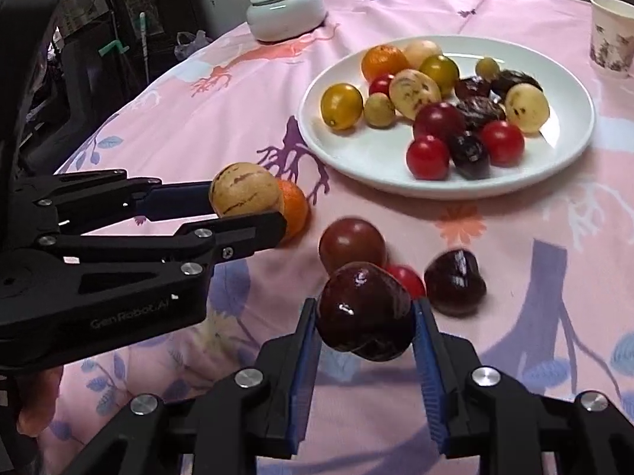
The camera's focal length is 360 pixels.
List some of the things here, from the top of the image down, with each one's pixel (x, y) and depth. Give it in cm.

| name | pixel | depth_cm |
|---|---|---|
| orange tomato | [379, 61] | 33.3 |
| green olive | [488, 68] | 32.6 |
| yellow cherry tomato | [441, 69] | 31.1 |
| red cherry tomato | [381, 84] | 31.7 |
| yellow cherry tomato | [342, 104] | 29.1 |
| green olive | [379, 111] | 29.6 |
| red cherry tomato | [443, 121] | 25.1 |
| red cherry tomato | [504, 142] | 24.1 |
| red cherry tomato | [427, 157] | 23.8 |
| white plate | [374, 158] | 28.6 |
| red cherry tomato | [406, 275] | 19.0 |

